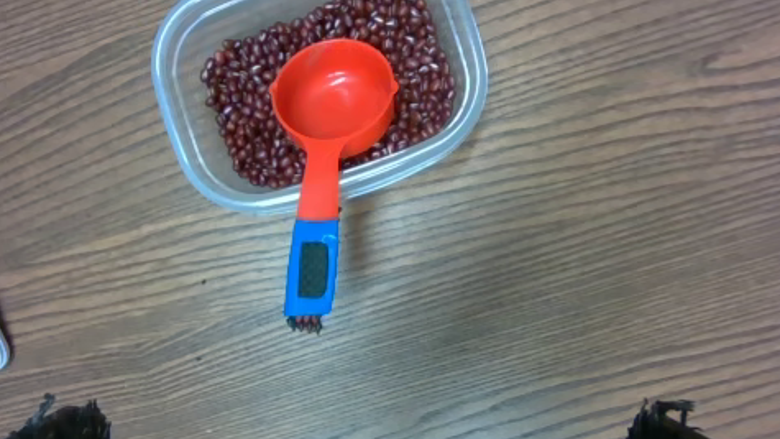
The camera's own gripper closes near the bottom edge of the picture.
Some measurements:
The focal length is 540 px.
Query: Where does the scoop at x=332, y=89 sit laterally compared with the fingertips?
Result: left 22 mm
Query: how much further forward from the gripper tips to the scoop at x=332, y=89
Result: 232 mm
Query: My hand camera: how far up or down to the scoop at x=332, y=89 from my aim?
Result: up 25 mm
